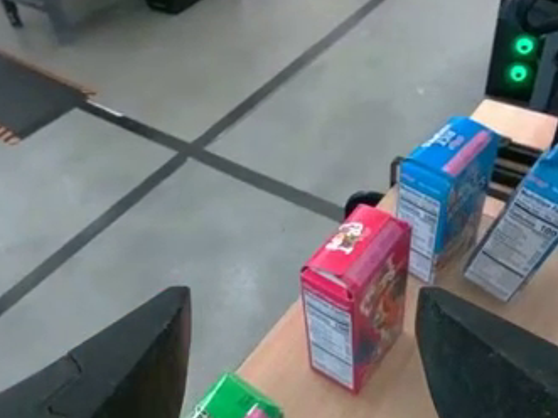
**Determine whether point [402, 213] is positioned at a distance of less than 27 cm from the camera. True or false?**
false

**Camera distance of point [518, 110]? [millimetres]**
The depth is 873 mm.

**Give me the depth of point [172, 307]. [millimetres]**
Its depth is about 93 mm.

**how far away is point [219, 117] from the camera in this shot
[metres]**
It's 2.485 m away.

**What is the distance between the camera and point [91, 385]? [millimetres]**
65 mm.

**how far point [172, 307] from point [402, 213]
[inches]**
It comes to 14.4 in.

